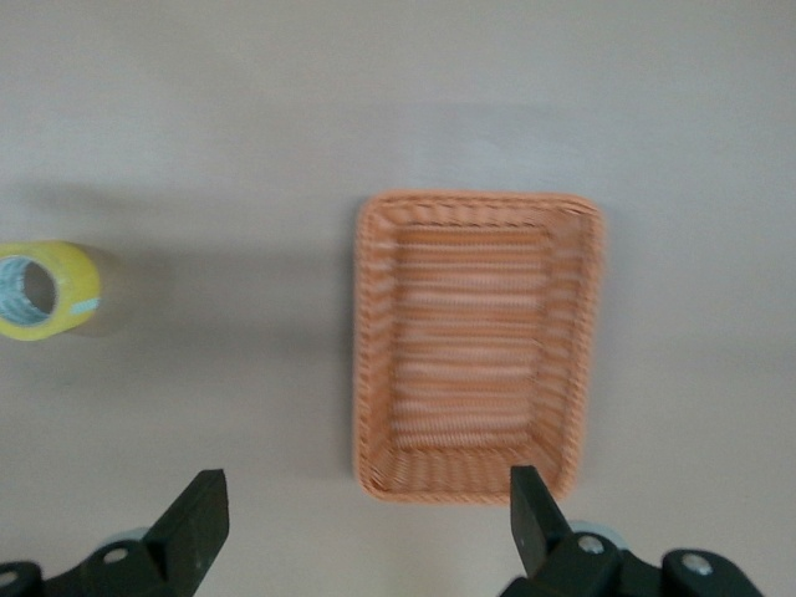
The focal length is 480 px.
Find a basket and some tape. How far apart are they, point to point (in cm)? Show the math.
Basket: pixel (476, 282), depth ≈ 54.4 cm
Tape: pixel (29, 317), depth ≈ 54.4 cm
Difference across the image ≈ 51.2 cm
Depth difference = 54.4 − 54.4 = 0.0 cm
Distance = √(difference across the image² + depth difference²) = √(51.2² + 0.0²) = 51.2 cm
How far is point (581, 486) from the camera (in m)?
0.596
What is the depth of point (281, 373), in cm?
57.6
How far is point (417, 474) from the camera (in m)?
0.568
